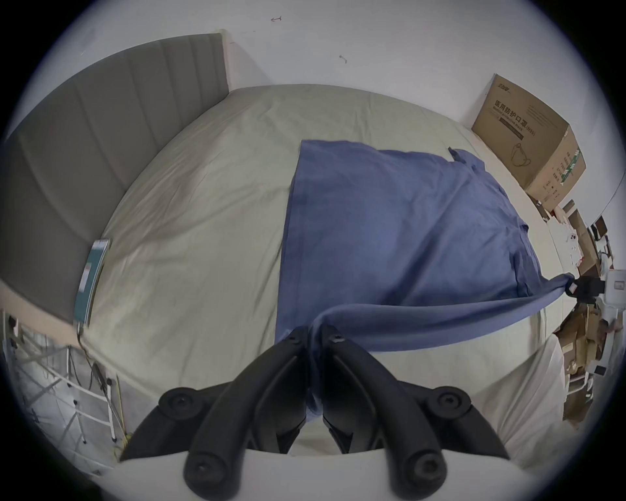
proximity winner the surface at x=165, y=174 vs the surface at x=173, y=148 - the surface at x=165, y=174
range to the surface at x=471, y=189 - 30.6 cm
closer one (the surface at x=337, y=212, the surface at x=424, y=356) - the surface at x=424, y=356
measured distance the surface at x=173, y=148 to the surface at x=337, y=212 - 47.3 cm
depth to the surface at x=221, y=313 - 17.8 cm
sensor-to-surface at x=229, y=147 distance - 33.4 cm
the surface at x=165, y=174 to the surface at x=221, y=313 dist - 34.1 cm
